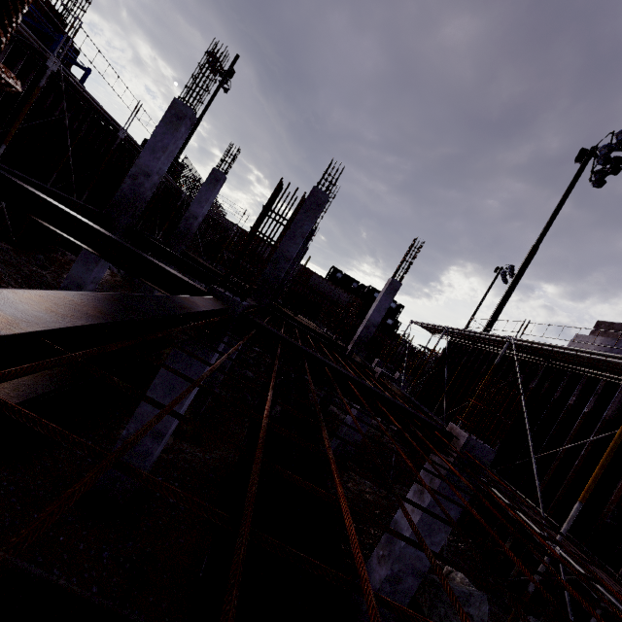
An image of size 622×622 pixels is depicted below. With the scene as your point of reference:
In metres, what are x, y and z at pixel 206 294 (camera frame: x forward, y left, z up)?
(4.94, 1.66, 0.25)

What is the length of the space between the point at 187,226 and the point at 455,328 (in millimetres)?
12853

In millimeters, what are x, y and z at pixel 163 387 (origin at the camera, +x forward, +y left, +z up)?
(4941, 2339, -1212)

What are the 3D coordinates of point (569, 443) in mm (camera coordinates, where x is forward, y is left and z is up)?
(8203, -6806, -3499)

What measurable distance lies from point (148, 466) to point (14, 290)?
474 cm

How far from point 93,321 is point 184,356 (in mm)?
3636

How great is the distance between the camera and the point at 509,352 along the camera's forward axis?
38.4 feet

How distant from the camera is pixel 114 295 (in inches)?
81.5

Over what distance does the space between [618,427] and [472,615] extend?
5.64m

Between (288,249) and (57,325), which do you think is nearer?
(57,325)

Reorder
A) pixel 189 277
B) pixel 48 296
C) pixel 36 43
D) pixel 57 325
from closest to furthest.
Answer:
1. pixel 57 325
2. pixel 48 296
3. pixel 36 43
4. pixel 189 277

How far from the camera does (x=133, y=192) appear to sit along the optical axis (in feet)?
31.4

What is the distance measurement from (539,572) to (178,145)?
12.1 m

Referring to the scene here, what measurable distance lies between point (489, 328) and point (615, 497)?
9.29 metres

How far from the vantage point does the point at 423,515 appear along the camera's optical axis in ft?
17.5

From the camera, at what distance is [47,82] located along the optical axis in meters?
11.4

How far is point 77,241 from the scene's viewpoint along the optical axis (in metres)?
5.01

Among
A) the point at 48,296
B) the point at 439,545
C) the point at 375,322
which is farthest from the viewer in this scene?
the point at 375,322

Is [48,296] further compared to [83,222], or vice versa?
[83,222]

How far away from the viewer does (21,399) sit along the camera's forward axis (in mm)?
1297

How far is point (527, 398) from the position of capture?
9938 mm

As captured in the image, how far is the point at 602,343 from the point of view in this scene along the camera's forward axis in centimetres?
1239
